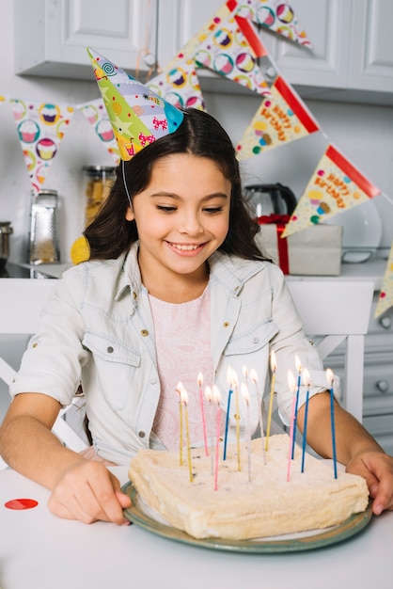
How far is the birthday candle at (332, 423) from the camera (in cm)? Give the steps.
Endpoints: (329, 368), (334, 478)
Real size ≈ 12.5 cm
Size in pixels = √((334 − 329)² + (478 − 368)²) = 110 px
Focal length ≈ 770 px
Distance from the camera = focal length × real size / size in pixels = 770 × 12.5 / 110 = 87.5 cm
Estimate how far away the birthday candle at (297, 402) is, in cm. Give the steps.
Endpoints: (299, 358), (293, 459)
Real size ≈ 11.5 cm
Size in pixels = √((299 − 293)² + (459 − 358)²) = 101 px
Distance from the camera = focal length × real size / size in pixels = 770 × 11.5 / 101 = 87.7 cm
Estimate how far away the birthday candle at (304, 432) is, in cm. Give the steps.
Endpoints: (306, 368), (304, 470)
Real size ≈ 11.3 cm
Size in pixels = √((306 − 304)² + (470 − 368)²) = 102 px
Distance from the camera = focal length × real size / size in pixels = 770 × 11.3 / 102 = 85.3 cm
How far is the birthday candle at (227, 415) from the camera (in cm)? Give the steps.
Endpoints: (231, 368), (225, 460)
Real size ≈ 10.0 cm
Size in pixels = √((231 − 225)² + (460 − 368)²) = 92 px
Distance from the camera = focal length × real size / size in pixels = 770 × 10.0 / 92 = 83.7 cm
